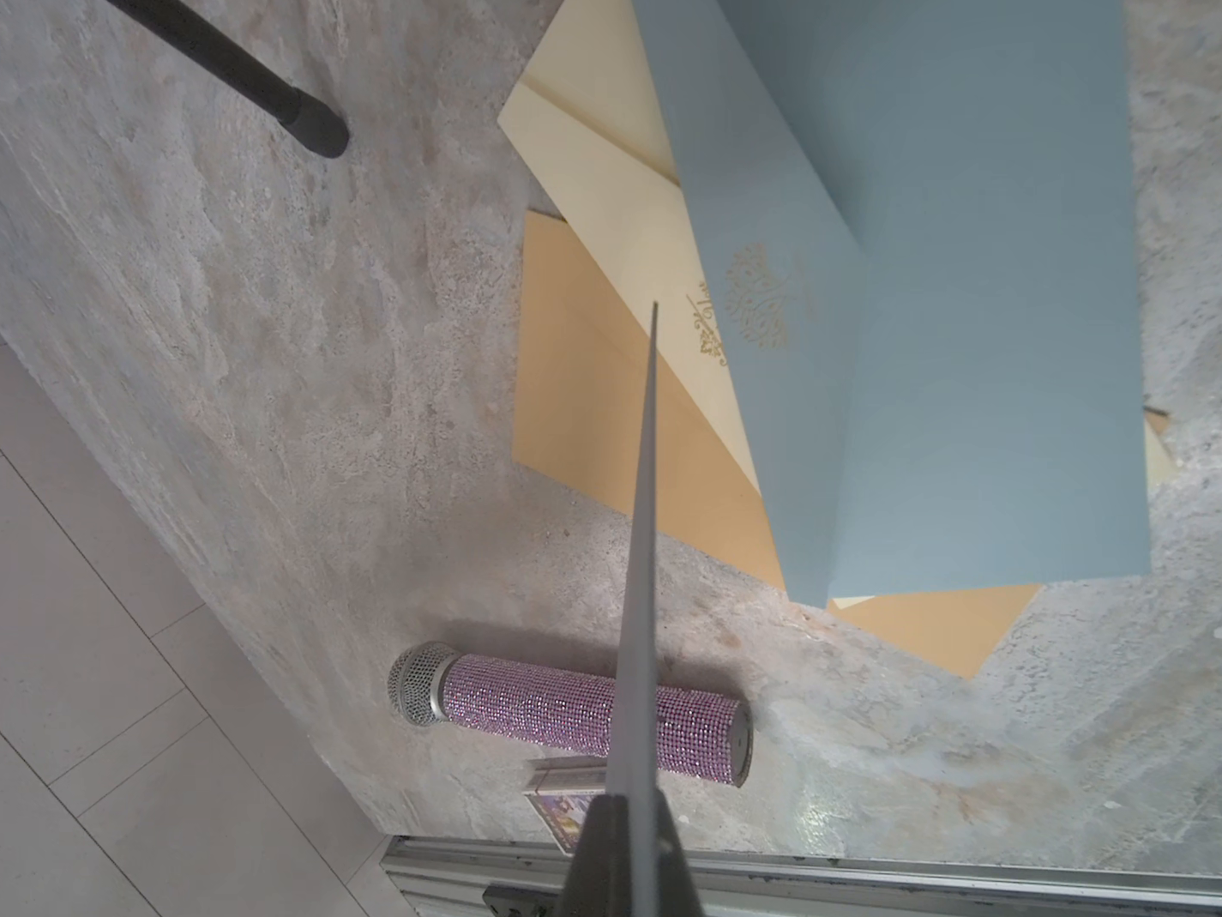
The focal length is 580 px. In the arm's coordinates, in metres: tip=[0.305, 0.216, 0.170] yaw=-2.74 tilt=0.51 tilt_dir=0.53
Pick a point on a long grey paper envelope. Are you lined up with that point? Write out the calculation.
Long grey paper envelope: at (892, 87)
Spot straight below the gripper: (829, 438)
Offset right in the picture: about -0.001 m
Offset up in the picture: about 0.100 m
Picture right, in the arm's axes = (cos(yaw), sin(yaw)) = (cos(-2.74), sin(-2.74)) = (-0.920, -0.391)
Picture up, in the arm's axes = (-sin(yaw), cos(yaw)) = (0.391, -0.920)
Move = offset right * picture right + offset up * picture up = -0.001 * (-0.920, -0.391) + 0.100 * (0.391, -0.920) = (0.040, -0.092) m
New position = tip + move = (0.305, 0.216) + (0.040, -0.092) = (0.345, 0.124) m
Length of the move = sqrt(0.040^2 + (-0.092)^2) = 0.100 m
Lined up (within 0.02 m)? 0.100 >= 0.02, so no
